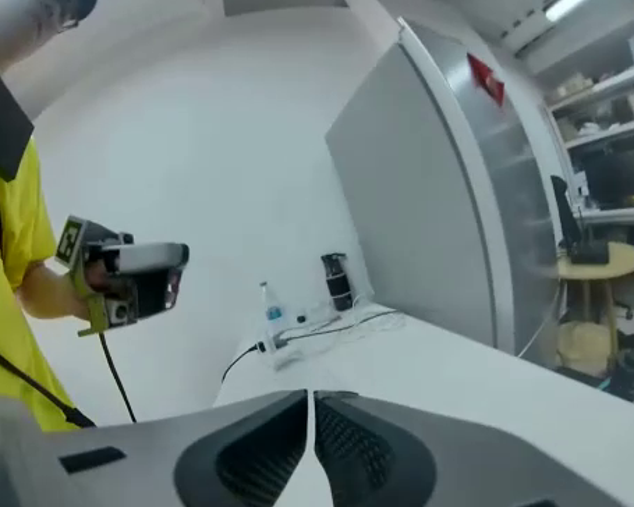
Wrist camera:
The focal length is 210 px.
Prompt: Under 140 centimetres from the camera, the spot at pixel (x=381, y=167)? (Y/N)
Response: Y

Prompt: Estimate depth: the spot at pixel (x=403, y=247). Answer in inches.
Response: Roughly 24.9 inches.

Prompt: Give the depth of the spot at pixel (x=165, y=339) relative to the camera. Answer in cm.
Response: Somewhere near 75.0 centimetres.

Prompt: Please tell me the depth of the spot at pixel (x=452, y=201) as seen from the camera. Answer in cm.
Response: 44.0 centimetres, roughly.

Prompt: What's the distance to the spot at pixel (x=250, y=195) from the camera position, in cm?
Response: Somewhere near 87.9 centimetres.

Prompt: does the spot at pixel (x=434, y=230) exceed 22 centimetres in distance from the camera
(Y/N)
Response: Y

